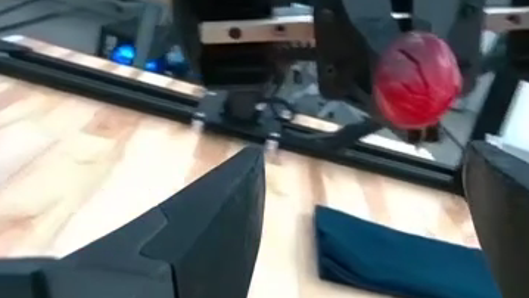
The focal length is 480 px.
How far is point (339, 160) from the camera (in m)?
0.726
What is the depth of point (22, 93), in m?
0.610
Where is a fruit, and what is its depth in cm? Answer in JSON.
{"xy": [417, 81], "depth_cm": 12.9}
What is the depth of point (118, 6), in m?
4.477
